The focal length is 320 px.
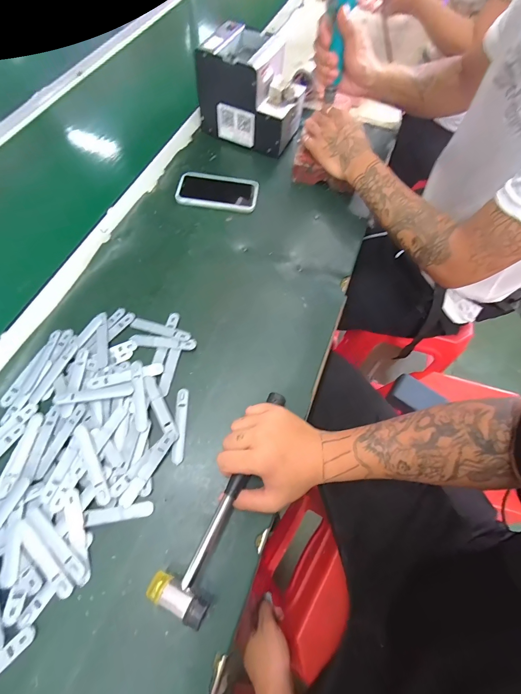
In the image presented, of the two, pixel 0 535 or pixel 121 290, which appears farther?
pixel 121 290

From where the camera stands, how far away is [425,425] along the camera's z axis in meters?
0.353

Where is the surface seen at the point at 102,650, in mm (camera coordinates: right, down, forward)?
(-162, 311, 323)

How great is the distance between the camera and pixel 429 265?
0.508 meters

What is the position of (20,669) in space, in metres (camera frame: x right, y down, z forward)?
(-0.234, 0.315, 0.308)

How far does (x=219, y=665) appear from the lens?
12.43 inches

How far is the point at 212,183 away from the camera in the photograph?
602mm

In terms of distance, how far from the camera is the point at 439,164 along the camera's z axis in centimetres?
63.8

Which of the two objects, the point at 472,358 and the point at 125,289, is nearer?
the point at 125,289

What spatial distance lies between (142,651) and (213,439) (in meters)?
0.216

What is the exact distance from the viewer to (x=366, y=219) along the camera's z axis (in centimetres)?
59.6

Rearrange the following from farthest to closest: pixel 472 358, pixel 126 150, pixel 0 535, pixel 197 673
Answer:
pixel 126 150, pixel 472 358, pixel 0 535, pixel 197 673

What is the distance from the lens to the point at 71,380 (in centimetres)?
41.7

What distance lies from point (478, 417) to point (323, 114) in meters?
0.559

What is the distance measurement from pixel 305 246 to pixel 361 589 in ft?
1.745

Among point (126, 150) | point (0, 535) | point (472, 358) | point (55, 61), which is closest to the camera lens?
point (0, 535)

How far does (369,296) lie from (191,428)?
0.557 metres

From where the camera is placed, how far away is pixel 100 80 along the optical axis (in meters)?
1.762

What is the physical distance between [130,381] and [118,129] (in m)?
2.216

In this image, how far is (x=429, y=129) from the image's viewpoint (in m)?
0.875

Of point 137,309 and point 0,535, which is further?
point 137,309

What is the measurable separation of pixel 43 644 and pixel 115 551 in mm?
96

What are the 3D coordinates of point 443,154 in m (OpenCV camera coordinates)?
(0.367, -0.385, 0.632)
